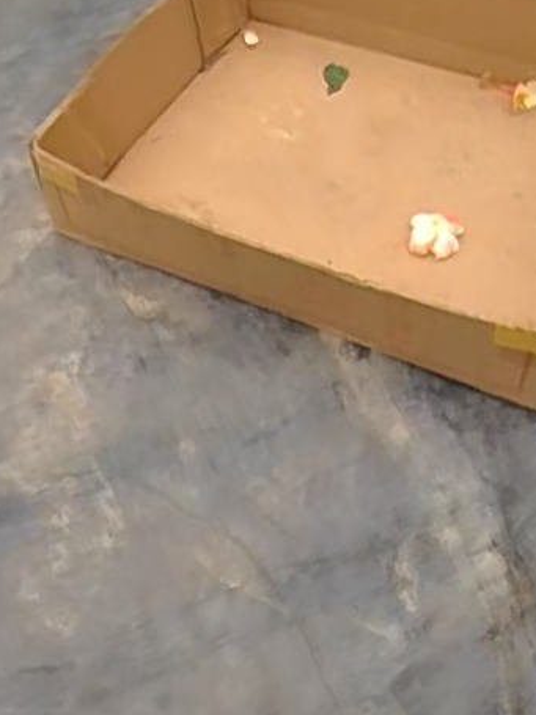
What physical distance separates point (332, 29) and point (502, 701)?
2.714 feet

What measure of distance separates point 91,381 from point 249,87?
46.2cm

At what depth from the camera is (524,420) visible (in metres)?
0.83

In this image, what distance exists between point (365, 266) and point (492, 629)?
390 millimetres

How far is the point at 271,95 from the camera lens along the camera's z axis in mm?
1112

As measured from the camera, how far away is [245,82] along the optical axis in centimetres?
112.9

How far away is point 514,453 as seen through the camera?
2.667 feet

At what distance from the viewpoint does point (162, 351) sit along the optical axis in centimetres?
89.0

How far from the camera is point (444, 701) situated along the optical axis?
0.68 m

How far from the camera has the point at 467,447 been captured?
32.24 inches

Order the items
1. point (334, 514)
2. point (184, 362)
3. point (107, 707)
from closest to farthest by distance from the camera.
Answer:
point (107, 707) < point (334, 514) < point (184, 362)

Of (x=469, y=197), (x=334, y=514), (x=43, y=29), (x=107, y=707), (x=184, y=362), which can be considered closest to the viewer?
(x=107, y=707)

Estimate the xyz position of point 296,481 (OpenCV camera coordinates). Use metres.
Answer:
(0.026, 0.111, 0.806)

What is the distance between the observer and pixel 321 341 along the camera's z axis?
88.3cm

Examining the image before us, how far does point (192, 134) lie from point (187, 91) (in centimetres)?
7.1

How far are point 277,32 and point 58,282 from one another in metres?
0.46

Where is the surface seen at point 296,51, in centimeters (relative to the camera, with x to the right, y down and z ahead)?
(3.6, -39.1, 114.3)

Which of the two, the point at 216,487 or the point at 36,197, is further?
the point at 36,197

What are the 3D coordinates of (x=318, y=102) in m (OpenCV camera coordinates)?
(0.062, -0.314, 1.104)

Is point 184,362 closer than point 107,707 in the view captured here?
No

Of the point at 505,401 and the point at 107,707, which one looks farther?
the point at 505,401

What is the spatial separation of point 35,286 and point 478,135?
53.0 centimetres

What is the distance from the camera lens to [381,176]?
102.4cm
